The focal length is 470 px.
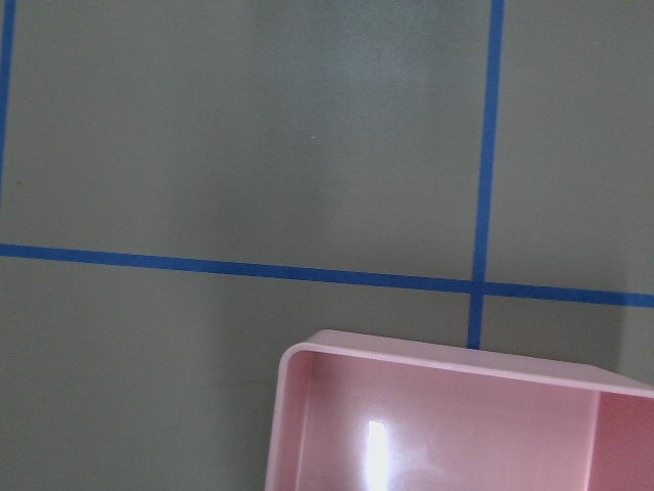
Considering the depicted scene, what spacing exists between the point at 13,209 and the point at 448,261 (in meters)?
0.363

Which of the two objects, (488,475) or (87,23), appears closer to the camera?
(488,475)

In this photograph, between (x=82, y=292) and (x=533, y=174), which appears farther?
(x=82, y=292)

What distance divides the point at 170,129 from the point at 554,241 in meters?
0.320

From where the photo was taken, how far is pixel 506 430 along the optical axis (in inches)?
14.42

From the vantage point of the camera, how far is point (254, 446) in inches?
15.07

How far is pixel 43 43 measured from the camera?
39.5 cm

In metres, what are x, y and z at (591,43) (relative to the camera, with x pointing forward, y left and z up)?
(0.365, -0.204, 0.156)

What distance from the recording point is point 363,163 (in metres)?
0.377

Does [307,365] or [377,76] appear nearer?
[307,365]

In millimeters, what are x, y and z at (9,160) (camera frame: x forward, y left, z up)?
(397, 269, 71)

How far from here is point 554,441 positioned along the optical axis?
364mm

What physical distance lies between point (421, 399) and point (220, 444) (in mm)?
167

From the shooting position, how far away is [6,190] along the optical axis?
398 mm

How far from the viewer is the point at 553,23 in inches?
14.46

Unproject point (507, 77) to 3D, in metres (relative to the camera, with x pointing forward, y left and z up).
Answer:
(0.370, -0.140, 0.130)

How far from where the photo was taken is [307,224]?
1.248 ft

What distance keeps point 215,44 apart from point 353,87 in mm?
118

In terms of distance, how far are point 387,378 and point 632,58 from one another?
0.312 m

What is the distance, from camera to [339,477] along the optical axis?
0.376 m

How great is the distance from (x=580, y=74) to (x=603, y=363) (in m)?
0.225
